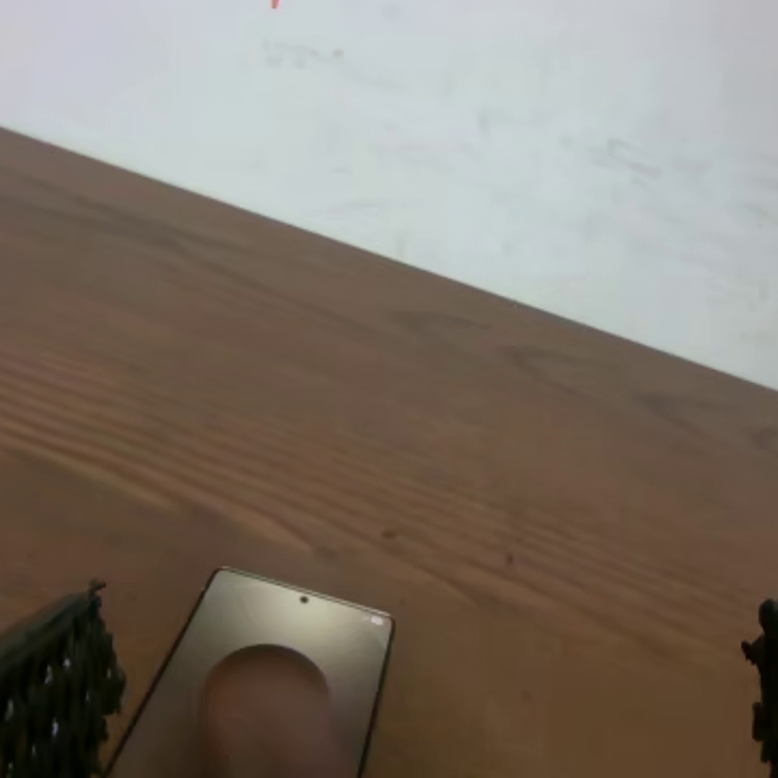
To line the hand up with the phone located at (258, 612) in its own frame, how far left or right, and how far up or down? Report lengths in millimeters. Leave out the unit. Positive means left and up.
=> 75, -124
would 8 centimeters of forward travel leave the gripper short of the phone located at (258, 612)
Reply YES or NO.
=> YES
